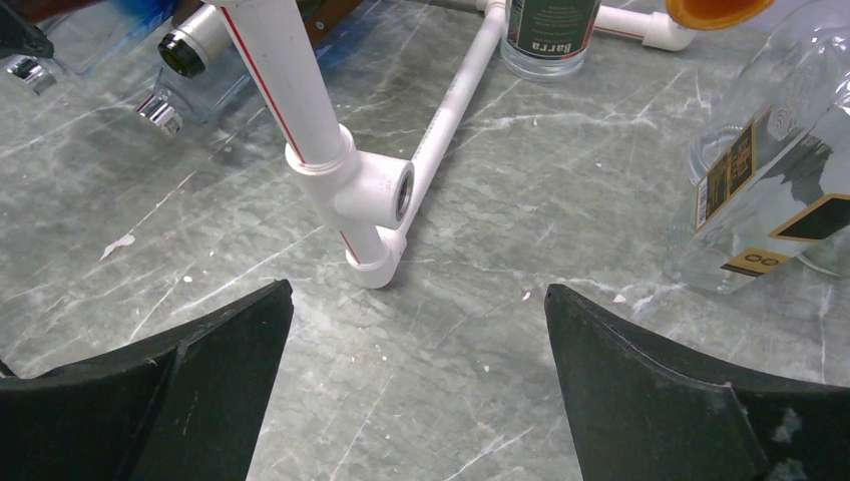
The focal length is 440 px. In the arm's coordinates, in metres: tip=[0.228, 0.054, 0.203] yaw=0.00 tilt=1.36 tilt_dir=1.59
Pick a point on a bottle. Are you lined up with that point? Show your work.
Bottle: at (544, 42)
Where the gripper would land if it went straight down: (441, 387)
Error right in the image: about 0.104 m
Error up in the image: about 0.314 m
Image right, in the arm's axes = (cos(yaw), sin(yaw)) = (cos(0.00), sin(0.00)) = (1.000, 0.000)
Image up, in the arm's axes = (-sin(yaw), cos(yaw)) = (0.000, 1.000)
Move = error right * image right + error up * image up = 0.104 * (1.000, 0.000) + 0.314 * (0.000, 1.000) = (0.104, 0.314) m
New position = tip + move = (0.228, 0.054) + (0.104, 0.314) = (0.332, 0.368) m
Distance to move = sqrt(0.104^2 + 0.314^2) = 0.331 m
Lined up (within 0.02 m)? 0.331 >= 0.02, so no
